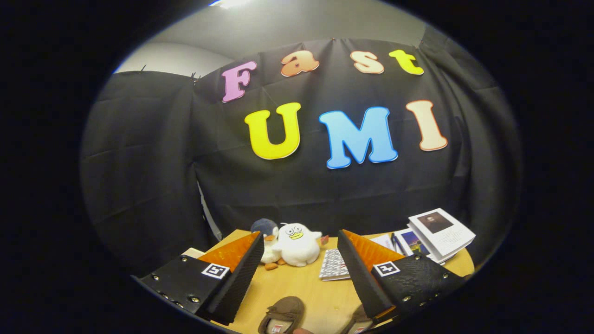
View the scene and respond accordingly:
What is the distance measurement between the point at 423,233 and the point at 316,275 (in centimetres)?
37.8

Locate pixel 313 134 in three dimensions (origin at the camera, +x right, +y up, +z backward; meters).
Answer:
(0.058, 0.216, -0.716)

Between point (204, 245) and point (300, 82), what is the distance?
142.7 cm

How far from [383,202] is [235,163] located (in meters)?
0.848

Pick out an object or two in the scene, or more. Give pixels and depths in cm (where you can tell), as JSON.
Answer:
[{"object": "white plush duck", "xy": [297, 243], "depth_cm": 45.7}, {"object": "small patterned notebook", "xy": [334, 265], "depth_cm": 39.4}, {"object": "wooden table", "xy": [315, 289]}]

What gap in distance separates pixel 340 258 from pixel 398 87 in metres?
0.940

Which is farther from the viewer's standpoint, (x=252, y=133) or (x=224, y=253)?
(x=252, y=133)

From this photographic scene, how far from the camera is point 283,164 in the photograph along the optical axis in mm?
772

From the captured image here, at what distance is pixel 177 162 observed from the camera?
815 mm

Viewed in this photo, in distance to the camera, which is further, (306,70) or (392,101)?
(306,70)

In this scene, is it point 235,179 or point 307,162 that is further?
point 235,179

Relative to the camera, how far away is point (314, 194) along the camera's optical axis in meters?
0.739

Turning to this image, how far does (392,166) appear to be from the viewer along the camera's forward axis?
62.0cm

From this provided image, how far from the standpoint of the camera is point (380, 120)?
2.021 ft

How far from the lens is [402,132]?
0.589m

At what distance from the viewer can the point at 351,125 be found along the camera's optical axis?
661 millimetres

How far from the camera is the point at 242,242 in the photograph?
0.379 ft

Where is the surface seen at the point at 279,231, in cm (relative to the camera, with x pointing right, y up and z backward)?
(-7.9, -24.1, -50.4)
